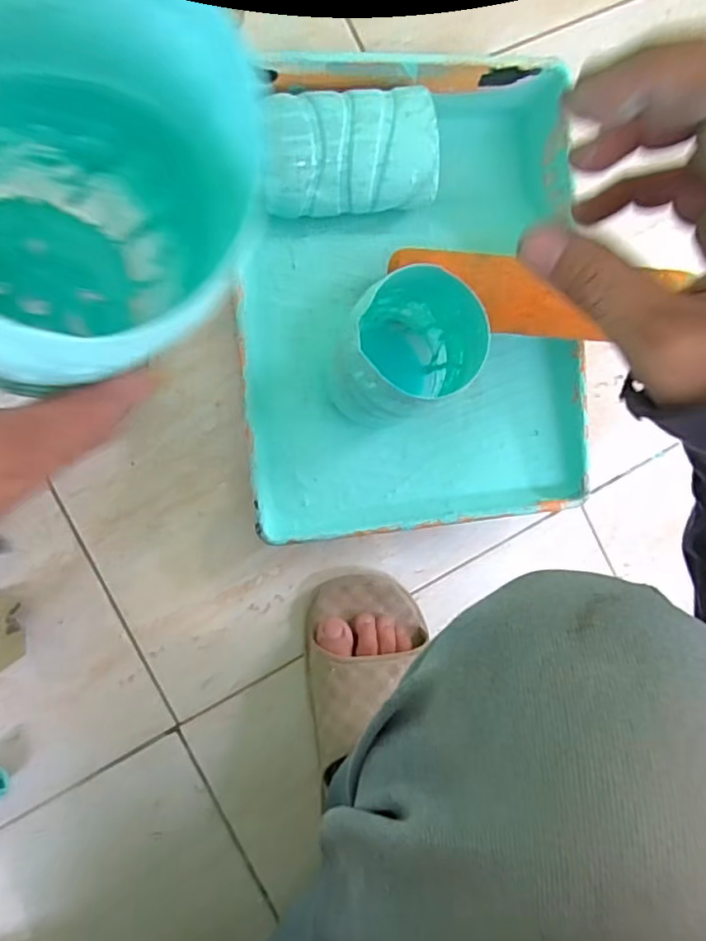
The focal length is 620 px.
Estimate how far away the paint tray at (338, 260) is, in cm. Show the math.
Endpoints: (406, 54), (406, 531)
Physical size ≈ 37.8 cm
Size in the image = 531 - 54 = 477 px
Distance = focal length · physical size / size in the image = 620 · 37.8 / 477 = 49.1 cm
